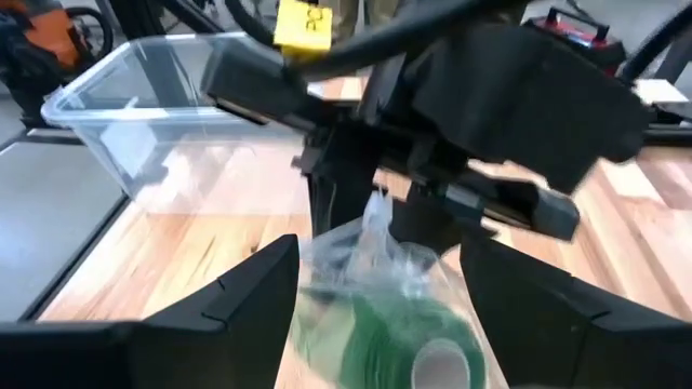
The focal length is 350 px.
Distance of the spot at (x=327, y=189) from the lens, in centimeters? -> Depth: 14.2 centimeters.
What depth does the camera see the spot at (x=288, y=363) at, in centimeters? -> 28.6 centimeters from the camera.
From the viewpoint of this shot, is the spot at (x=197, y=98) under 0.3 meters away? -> no
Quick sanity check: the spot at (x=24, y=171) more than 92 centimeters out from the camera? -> yes
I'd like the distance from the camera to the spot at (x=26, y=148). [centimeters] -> About 201.9 centimeters.
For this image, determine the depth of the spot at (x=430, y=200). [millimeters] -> Looks like 163 millimeters.
